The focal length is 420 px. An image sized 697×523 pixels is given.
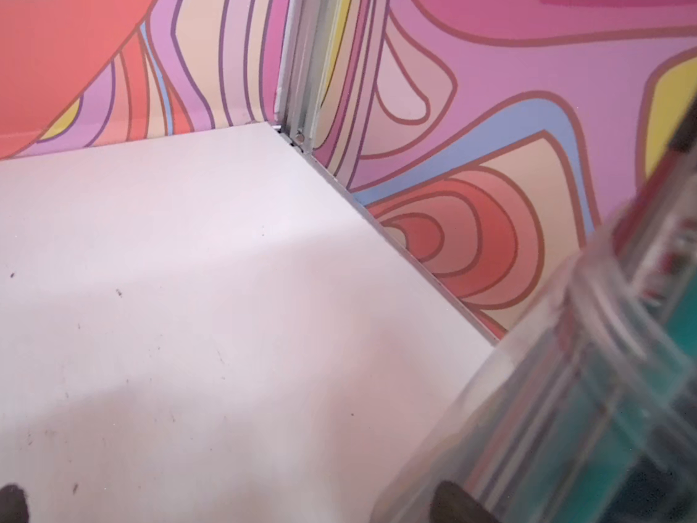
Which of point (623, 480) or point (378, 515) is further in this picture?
point (378, 515)

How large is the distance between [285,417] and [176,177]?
224 millimetres

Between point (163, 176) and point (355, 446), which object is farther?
point (163, 176)

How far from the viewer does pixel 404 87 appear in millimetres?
383

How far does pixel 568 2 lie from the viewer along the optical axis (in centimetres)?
27.9

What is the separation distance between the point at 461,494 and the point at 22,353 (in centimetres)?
21.9

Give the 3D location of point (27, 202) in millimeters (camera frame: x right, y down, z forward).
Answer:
(-245, -43, 269)

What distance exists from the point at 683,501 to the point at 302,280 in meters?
0.225

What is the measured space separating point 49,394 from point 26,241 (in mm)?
123

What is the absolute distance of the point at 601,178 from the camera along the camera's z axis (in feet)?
0.940

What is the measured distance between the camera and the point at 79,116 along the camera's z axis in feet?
1.156

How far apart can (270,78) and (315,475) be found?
0.390 m

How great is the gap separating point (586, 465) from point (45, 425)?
8.06 inches

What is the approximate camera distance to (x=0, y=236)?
239 millimetres

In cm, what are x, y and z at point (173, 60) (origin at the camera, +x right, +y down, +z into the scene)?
(-17.1, -18.5, 38.0)

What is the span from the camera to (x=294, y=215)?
0.342 metres

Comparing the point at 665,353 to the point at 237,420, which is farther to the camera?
the point at 237,420

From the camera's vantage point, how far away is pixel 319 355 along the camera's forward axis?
24.9 cm

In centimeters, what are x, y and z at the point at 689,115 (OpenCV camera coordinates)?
(5.7, -2.4, 9.2)

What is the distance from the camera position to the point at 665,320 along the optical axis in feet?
0.275

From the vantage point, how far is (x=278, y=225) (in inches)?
12.92

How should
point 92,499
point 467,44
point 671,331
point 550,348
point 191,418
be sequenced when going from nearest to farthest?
point 671,331, point 550,348, point 92,499, point 191,418, point 467,44

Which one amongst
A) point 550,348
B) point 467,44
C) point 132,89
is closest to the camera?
point 550,348
